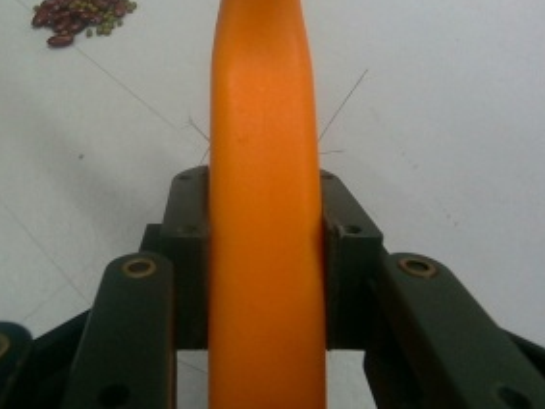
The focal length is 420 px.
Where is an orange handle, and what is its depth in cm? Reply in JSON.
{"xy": [268, 336], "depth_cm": 7.6}
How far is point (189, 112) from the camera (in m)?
0.239
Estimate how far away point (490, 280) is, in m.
0.193
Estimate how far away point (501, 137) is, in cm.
23.1
